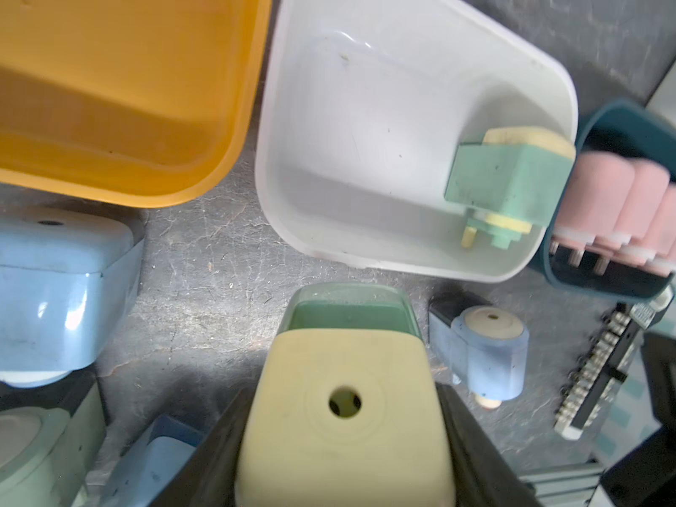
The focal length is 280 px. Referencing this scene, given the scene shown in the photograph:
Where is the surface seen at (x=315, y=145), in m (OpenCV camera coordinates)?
(-0.018, -0.081, 0.224)

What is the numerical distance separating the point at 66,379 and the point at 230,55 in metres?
0.24

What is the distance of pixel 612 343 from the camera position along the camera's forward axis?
0.43 meters

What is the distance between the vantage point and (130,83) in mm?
177

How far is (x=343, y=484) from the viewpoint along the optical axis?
63 mm

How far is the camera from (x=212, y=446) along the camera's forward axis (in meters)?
0.07

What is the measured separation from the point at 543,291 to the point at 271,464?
1.354 ft

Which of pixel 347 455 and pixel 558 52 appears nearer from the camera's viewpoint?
pixel 347 455

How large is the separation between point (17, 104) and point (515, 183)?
0.32 metres

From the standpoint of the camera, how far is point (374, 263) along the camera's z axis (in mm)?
195

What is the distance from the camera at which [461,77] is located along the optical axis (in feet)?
0.77

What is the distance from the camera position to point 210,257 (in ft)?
0.73

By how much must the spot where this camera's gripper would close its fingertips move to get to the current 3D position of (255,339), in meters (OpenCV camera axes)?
(-0.073, 0.023, 0.156)

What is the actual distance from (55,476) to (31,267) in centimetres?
12.2

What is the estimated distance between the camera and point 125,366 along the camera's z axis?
0.733 ft

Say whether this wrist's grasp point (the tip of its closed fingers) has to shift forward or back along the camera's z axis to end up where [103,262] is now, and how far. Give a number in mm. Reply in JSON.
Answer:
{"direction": "forward", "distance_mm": 43}

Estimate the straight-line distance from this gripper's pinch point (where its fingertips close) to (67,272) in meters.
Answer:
0.14

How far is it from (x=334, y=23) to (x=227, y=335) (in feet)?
0.79

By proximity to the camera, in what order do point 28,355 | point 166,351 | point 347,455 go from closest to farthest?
point 347,455 < point 28,355 < point 166,351

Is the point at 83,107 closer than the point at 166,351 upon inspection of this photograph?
Yes

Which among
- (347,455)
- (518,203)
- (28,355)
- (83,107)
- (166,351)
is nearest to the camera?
(347,455)

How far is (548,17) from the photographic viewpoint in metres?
0.27

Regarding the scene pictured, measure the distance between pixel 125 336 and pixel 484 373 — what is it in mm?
291

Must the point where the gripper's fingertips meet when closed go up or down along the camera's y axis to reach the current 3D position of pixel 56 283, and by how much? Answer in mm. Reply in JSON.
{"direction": "up", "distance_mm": 35}

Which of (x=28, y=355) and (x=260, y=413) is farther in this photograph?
(x=28, y=355)

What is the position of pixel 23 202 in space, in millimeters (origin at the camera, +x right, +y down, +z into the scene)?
(-197, -30, 179)

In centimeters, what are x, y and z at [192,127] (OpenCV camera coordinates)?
(-10.0, -8.1, 19.3)
